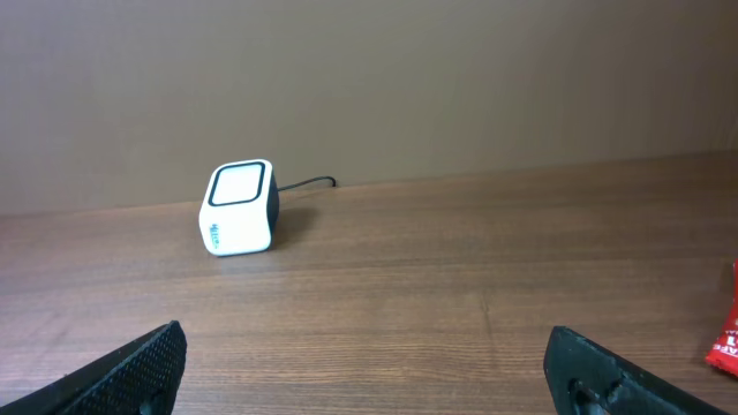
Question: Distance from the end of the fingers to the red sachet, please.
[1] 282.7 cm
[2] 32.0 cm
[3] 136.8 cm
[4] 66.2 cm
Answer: [2]

